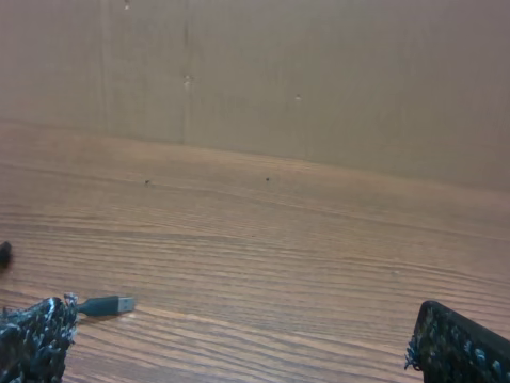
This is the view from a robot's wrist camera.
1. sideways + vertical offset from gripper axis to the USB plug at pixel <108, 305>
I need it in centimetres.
left by 12.4 centimetres / down by 14.6 centimetres
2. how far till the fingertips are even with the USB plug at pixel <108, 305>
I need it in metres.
0.160 metres
